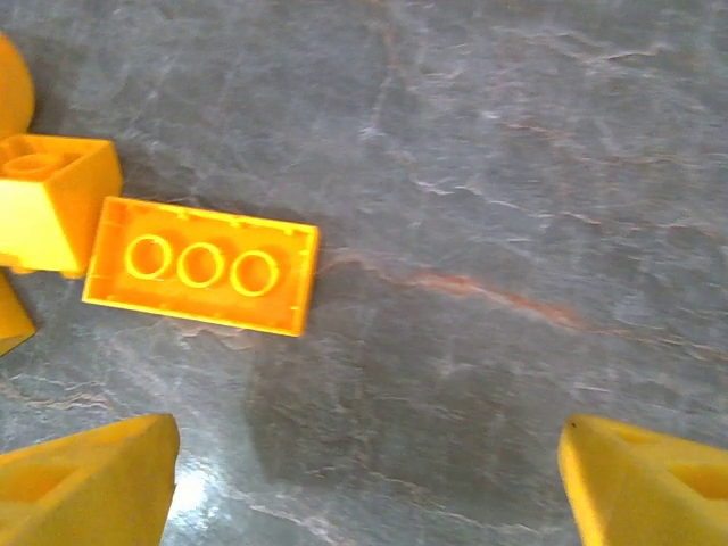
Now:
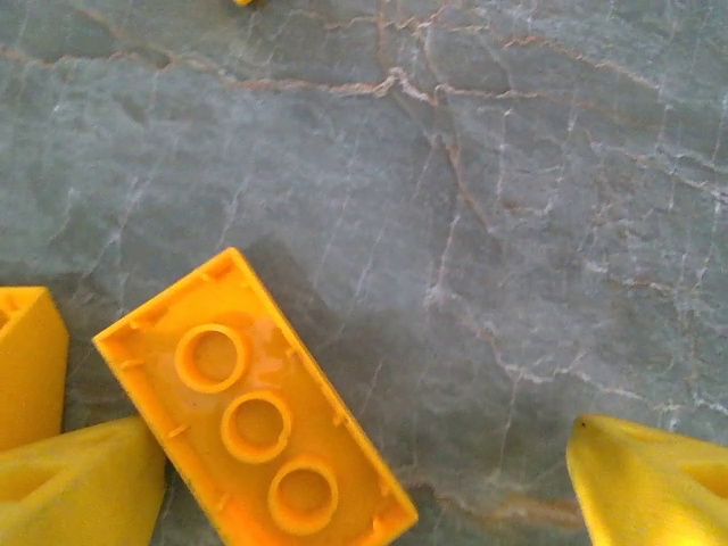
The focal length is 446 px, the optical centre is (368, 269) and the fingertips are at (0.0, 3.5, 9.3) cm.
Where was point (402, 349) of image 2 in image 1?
[344, 169]
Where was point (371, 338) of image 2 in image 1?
[323, 161]
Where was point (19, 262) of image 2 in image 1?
[92, 111]
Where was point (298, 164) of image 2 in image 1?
[276, 45]
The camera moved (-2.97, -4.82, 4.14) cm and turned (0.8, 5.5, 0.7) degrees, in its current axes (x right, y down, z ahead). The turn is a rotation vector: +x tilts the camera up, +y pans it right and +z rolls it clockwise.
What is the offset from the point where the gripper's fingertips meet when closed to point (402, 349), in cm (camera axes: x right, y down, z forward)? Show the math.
Match in image 1: (344, 169)
Lens distortion: small
Corrected for the turn = (344, 169) rotated by (-0.8, -5.5, -0.7) degrees = (300, 175)
Disparity in y = 175 − 349 = -174 px
Pixels from centre = 175 − 269 = -94 px
Depth = (focal length × move down − pixels from centre × move ahead) / disparity = (446 × (-4.82) − (-94) × 4.14) / (-174) = (-2149.72 − (-389.16)) / (-174) = -1760.56 / (-174) = 10.1 cm
Right of the camera = (x − centre x) × depth / focal length = (402 − 368) × 10.1 / 446 = 0.8 cm
Down from the camera = (y − centre y) × depth / focal length = (349 − 269) × 10.1 / 446 = 1.8 cm
Offset = (right, down, depth) − fingertips = (0.8, 1.8, 10.1) − (0.0, 3.5, 9.3) = (0.8, -1.7, 0.8) cm
Is that point where the fingertips would close? maybe
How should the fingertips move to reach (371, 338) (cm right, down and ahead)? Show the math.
Match in image 1: (323, 161)
Lens distortion: small
Corrected for the turn = (323, 161) rotated by (-0.8, -5.5, -0.7) degrees = (278, 167)
Disparity in y = 167 − 338 = -171 px
Pixels from centre = 167 − 269 = -102 px
Depth = (focal length × move down − pixels from centre × move ahead) / disparity = (446 × (-4.82) − (-102) × 4.14) / (-171) = (-2149.72 − (-422.28)) / (-171) = -1727.44 / (-171) = 10.1 cm
Right of the camera = (x − centre x) × depth / focal length = (371 − 368) × 10.1 / 446 = 0.1 cm
Down from the camera = (y − centre y) × depth / focal length = (338 − 269) × 10.1 / 446 = 1.6 cm
Offset = (right, down, depth) − fingertips = (0.1, 1.6, 10.1) − (0.0, 3.5, 9.3) = (0.1, -1.9, 0.8) cm
Is that point where the fingertips would close? no
